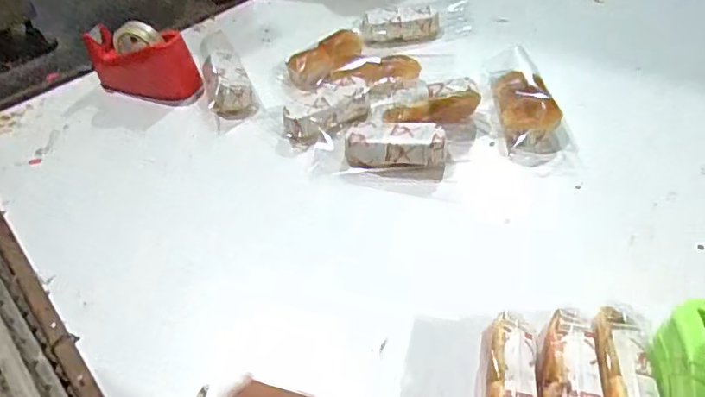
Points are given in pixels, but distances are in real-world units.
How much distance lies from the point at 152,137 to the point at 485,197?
532 millimetres

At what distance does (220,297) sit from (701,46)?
87.1 centimetres

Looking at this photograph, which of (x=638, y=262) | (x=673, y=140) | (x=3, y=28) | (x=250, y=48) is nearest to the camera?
(x=638, y=262)

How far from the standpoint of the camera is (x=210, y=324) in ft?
1.88

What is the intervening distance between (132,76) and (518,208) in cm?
68.7

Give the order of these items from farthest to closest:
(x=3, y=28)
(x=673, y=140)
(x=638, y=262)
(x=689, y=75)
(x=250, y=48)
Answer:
1. (x=3, y=28)
2. (x=250, y=48)
3. (x=689, y=75)
4. (x=673, y=140)
5. (x=638, y=262)

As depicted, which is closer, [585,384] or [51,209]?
[585,384]

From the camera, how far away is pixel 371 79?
80.8 centimetres

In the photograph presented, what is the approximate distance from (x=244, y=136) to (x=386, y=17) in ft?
1.16

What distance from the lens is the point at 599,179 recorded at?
662 mm

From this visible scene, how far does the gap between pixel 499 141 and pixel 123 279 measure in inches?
20.36

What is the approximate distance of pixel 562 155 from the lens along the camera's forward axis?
2.283 ft

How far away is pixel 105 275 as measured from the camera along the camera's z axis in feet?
2.02

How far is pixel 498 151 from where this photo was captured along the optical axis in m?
0.71

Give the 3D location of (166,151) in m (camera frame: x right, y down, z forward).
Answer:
(-0.289, -0.073, 0.800)

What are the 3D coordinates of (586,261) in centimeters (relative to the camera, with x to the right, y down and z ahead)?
(26.0, 7.0, 57.5)

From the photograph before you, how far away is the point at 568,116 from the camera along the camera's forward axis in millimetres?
759

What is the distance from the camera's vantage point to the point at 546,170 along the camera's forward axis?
0.68 meters

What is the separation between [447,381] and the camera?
0.49m

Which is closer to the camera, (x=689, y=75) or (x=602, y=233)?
(x=602, y=233)

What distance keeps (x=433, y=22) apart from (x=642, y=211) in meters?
0.51

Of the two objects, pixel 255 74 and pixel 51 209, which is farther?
pixel 255 74

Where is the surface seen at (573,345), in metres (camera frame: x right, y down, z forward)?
(0.186, 0.124, 0.435)
